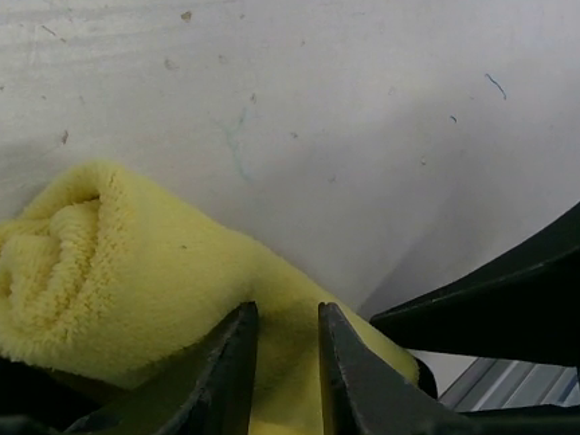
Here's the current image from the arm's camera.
Which sits closer to the camera, the rolled yellow towel at (106, 286) or the point at (379, 407), in this frame? Tell me briefly. The point at (379, 407).
what is distance of the point at (563, 383) to the camera
No need to be exact. Tell me briefly. 333 millimetres from the camera.
What's the distance to the point at (30, 298) from the camera position? No need to be exact. Answer in a sentence. The point at (30, 298) sits about 112 millimetres away.
The point at (105, 318) or the point at (432, 53), which one's closer? Answer in a sentence. The point at (105, 318) is the nearer one.
Work out how far the point at (277, 214) is from the camera's viewpoint. No need to be exact. Tell me briefly. Roughly 178 millimetres from the viewpoint.
